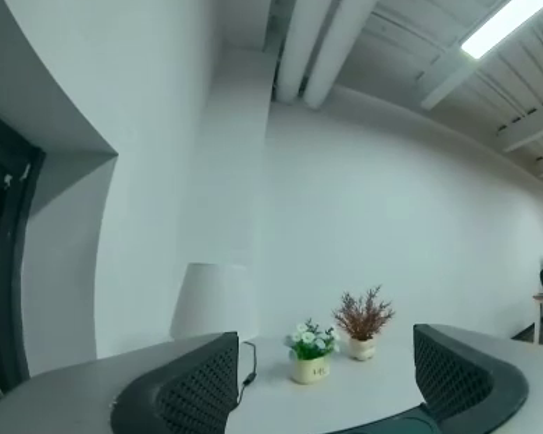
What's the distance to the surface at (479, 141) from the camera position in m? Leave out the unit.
1.60
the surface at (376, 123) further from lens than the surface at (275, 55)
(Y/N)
Y
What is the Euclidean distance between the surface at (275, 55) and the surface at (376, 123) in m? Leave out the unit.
0.97
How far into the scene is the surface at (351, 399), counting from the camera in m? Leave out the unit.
0.42
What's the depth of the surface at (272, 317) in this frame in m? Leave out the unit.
1.21
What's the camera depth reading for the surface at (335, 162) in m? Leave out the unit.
1.44
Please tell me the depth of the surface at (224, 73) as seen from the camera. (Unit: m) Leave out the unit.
1.27
